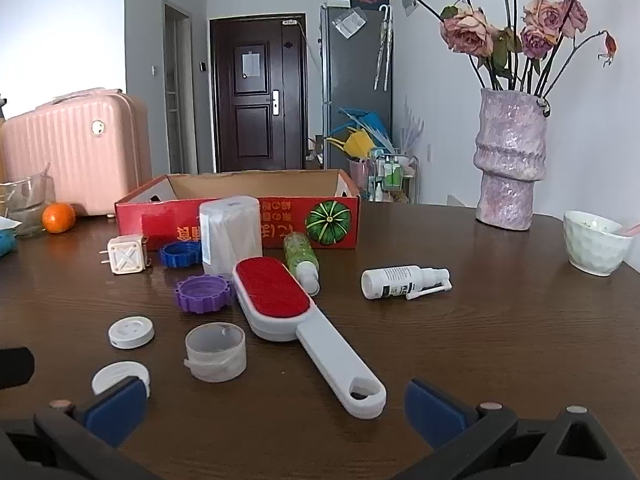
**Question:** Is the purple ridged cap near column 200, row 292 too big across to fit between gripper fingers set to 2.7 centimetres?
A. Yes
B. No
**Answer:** A

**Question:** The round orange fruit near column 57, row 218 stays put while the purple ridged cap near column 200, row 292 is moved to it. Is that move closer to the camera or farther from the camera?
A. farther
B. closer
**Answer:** A

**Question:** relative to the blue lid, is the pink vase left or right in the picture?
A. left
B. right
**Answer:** B

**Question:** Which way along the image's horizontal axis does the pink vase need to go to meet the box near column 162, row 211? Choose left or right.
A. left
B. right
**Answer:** A

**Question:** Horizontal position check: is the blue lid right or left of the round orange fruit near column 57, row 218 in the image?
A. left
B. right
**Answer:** B

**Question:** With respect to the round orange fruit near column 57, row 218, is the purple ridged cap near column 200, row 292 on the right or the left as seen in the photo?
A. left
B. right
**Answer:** B

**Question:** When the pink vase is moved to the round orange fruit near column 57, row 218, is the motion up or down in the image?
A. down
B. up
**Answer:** A

